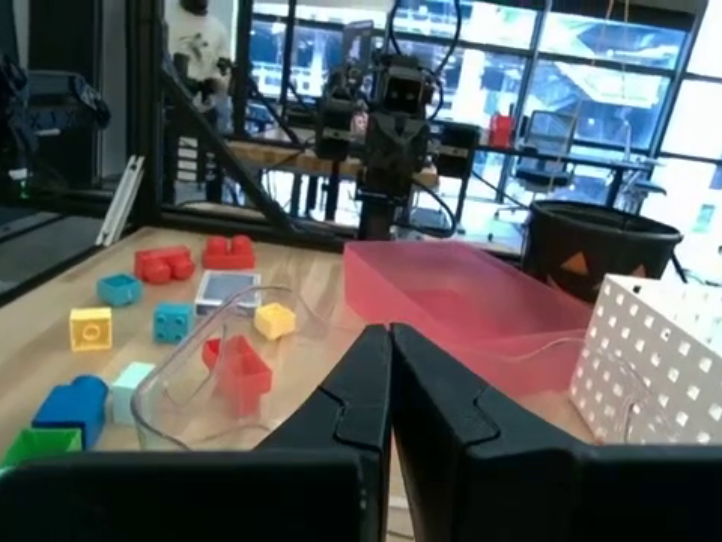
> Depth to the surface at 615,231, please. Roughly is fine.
53 cm
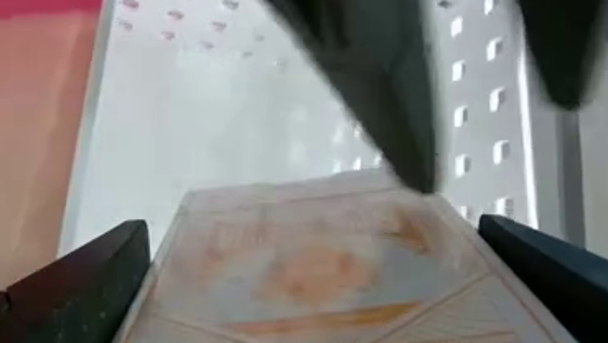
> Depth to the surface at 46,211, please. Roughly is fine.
23 cm
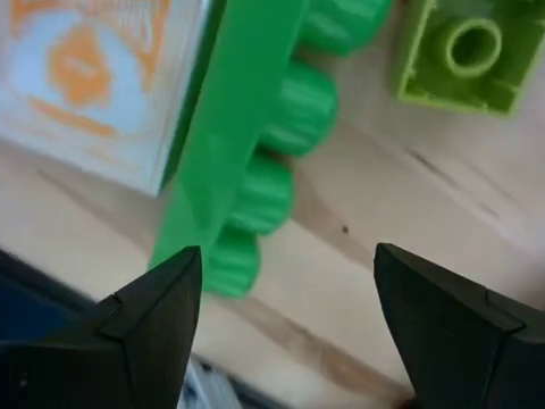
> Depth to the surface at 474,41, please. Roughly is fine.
10 cm
